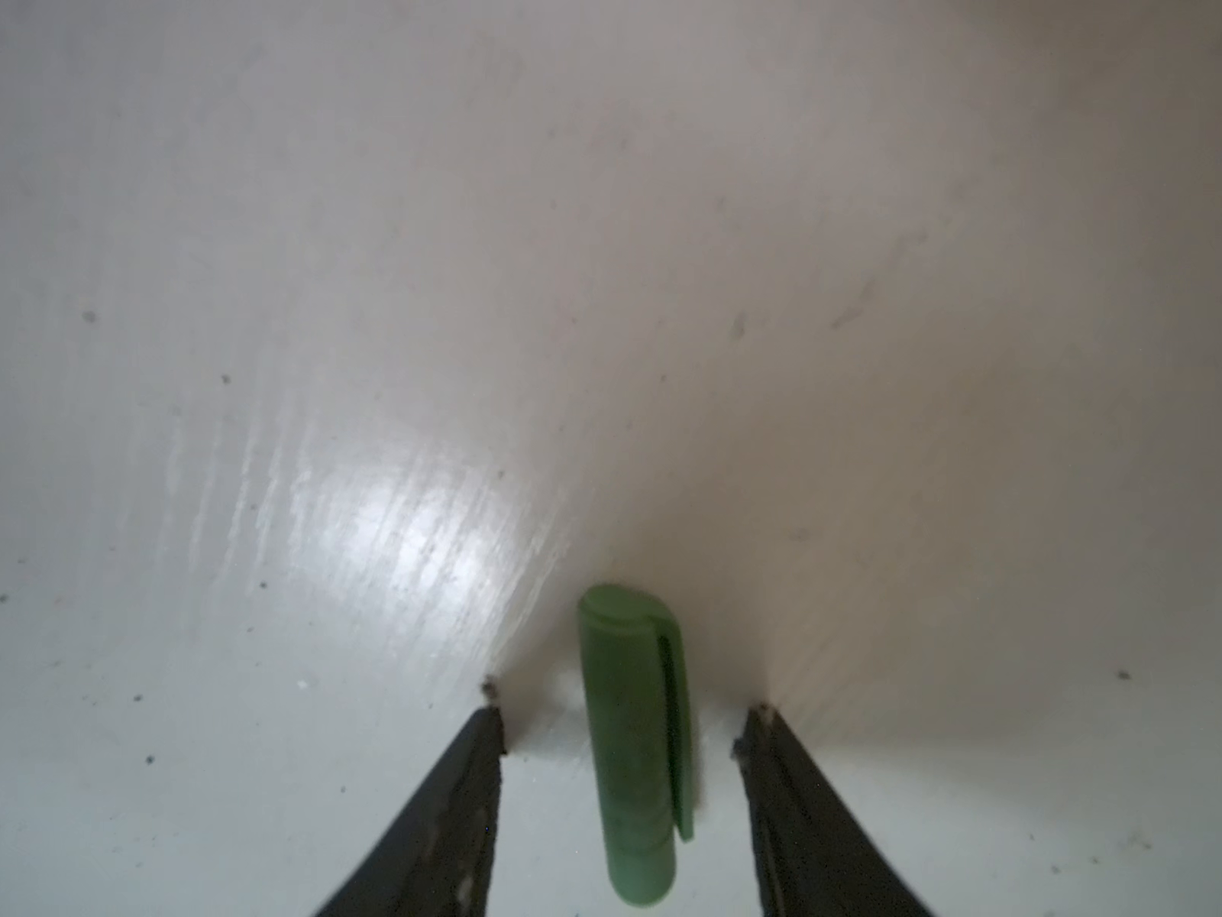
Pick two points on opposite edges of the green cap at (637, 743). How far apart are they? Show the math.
Real size: about 1.8 cm
Edge pixels: (592, 749), (693, 737)
Apparent size = sqrt((693 - 592)^2 + (749 - 737)^2) = 102 px
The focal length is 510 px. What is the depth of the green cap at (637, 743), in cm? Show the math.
Depth = focal length * real size / apparent size = 510 * 1.8 / 102 = 9.0 cm
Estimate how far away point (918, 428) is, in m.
0.079
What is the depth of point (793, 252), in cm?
7.1
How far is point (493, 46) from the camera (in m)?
0.064
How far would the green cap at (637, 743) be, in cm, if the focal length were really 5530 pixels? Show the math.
Depth = focal length * real size / apparent size = 5530 * 1.8 / 102 = 97.6 cm
